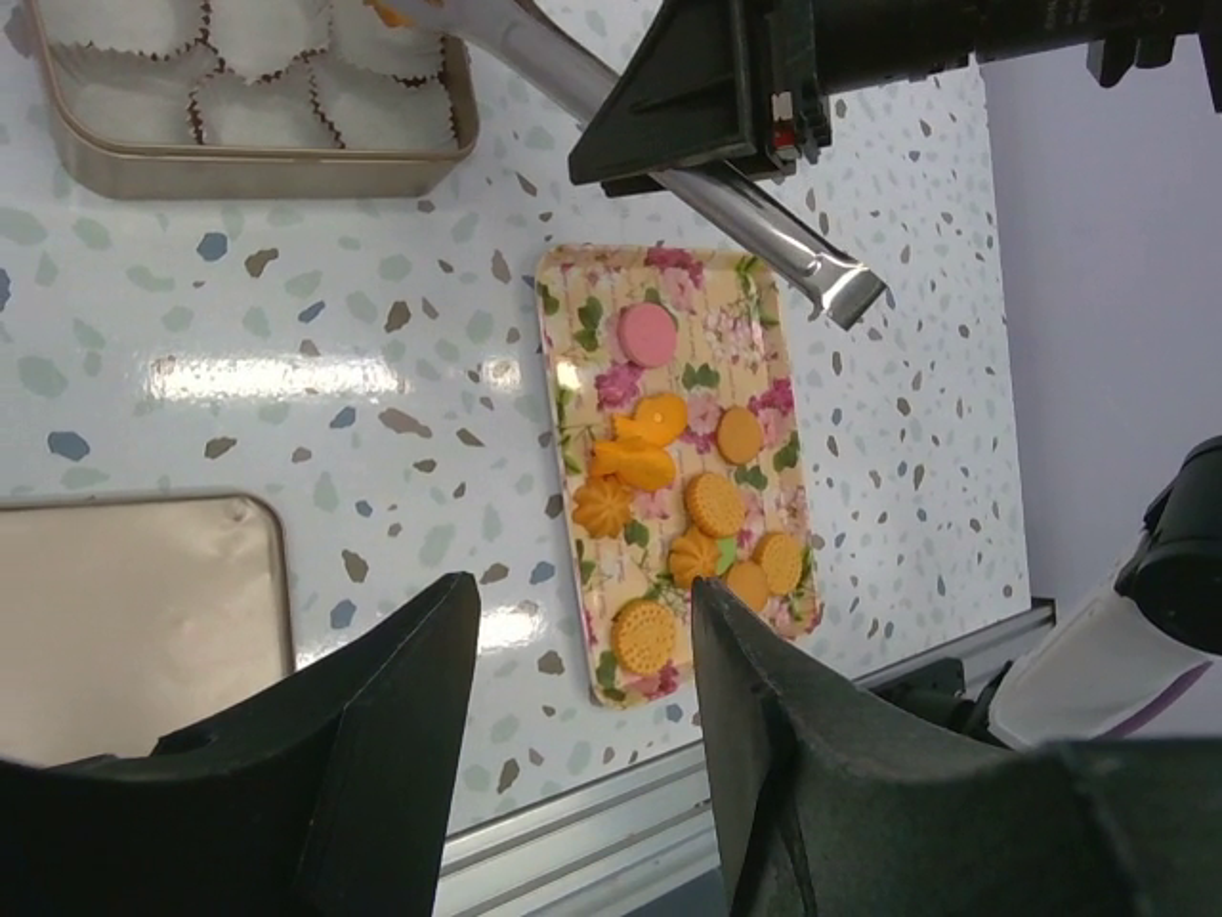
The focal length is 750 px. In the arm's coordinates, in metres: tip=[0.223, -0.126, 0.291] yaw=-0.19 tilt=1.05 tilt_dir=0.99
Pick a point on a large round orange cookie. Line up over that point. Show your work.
Large round orange cookie: at (711, 497)
Where the gripper would land: (294, 550)
Gap right in the picture ≈ 0.262 m
Gap up in the picture ≈ 0.033 m
Picture right, in the arm's axes = (cos(yaw), sin(yaw)) = (cos(-0.19), sin(-0.19)) = (0.982, -0.189)
Picture up, in the arm's axes = (-sin(yaw), cos(yaw)) = (0.189, 0.982)
Move = gap right × picture right + gap up × picture up = 0.262 × (0.982, -0.189) + 0.033 × (0.189, 0.982) = (0.264, -0.017) m
Goal = tip + move = (0.223, -0.126) + (0.264, -0.017) = (0.487, -0.143) m
Distance to move = √(0.264² + (-0.017)²) = 0.265 m
Lined up before the move (within 0.02 m)? 0.265 ≥ 0.02, so no
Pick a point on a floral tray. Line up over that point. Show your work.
Floral tray: at (732, 362)
Where the gripper would land: (294, 550)
Gap right in the picture ≈ 0.300 m
Gap up in the picture ≈ 0.136 m
Picture right, in the arm's axes = (cos(yaw), sin(yaw)) = (cos(-0.19), sin(-0.19)) = (0.982, -0.189)
Picture up, in the arm's axes = (-sin(yaw), cos(yaw)) = (0.189, 0.982)
Move = gap right × picture right + gap up × picture up = 0.300 × (0.982, -0.189) + 0.136 × (0.189, 0.982) = (0.320, 0.077) m
Goal = tip + move = (0.223, -0.126) + (0.320, 0.077) = (0.543, -0.049) m
Distance to move = √(0.320² + 0.077²) = 0.329 m
Lined up before the move (within 0.02 m)? 0.329 ≥ 0.02, so no
